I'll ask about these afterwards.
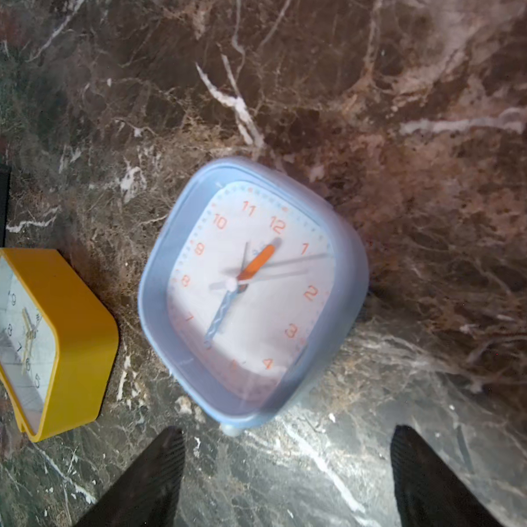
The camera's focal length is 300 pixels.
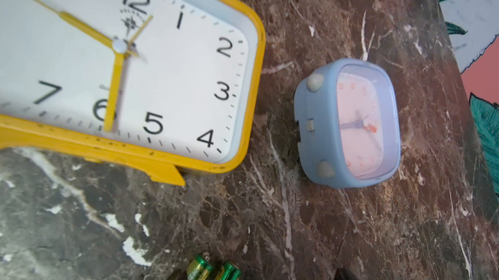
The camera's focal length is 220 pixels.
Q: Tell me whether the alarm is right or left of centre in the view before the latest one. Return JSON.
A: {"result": "left"}
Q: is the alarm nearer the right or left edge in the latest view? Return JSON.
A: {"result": "left"}
